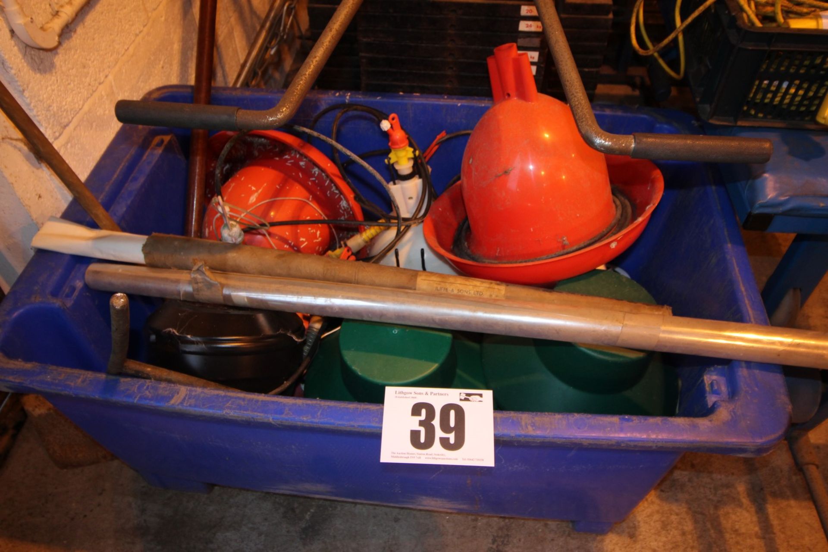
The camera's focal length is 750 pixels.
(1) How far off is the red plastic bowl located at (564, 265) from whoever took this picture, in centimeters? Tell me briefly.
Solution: It's 109.0 centimeters away.
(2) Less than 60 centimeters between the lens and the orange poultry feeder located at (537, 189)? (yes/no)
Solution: no
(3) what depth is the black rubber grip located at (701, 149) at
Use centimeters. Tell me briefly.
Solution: Approximately 89.6 centimeters.
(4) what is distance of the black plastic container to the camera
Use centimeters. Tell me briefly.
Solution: 106.8 centimeters from the camera.
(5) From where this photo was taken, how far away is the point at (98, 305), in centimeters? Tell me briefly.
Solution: 115.0 centimeters from the camera.
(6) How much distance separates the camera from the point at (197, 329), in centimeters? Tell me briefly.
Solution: 107.2 centimeters from the camera.
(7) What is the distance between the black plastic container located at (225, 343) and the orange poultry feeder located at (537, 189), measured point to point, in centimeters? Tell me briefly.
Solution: Straight line: 49.4 centimeters.
